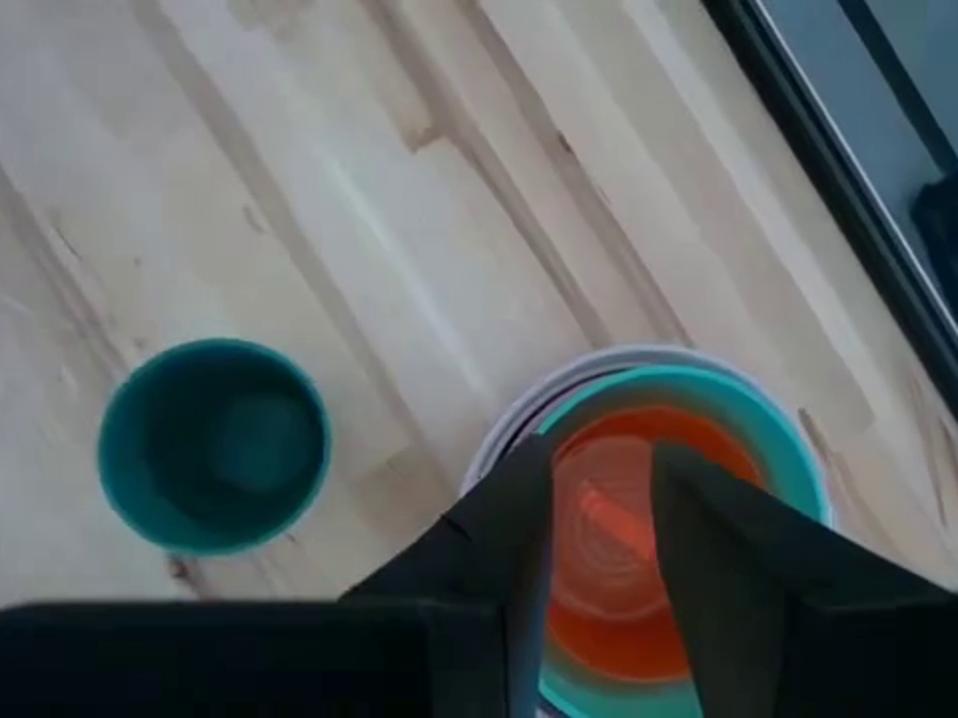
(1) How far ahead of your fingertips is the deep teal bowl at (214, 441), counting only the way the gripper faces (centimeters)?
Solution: Roughly 19.5 cm.
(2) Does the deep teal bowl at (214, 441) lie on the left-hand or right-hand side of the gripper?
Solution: I'd say left.
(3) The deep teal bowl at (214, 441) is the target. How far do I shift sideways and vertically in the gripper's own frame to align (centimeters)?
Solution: Go 17.4 cm left and 9.9 cm down.
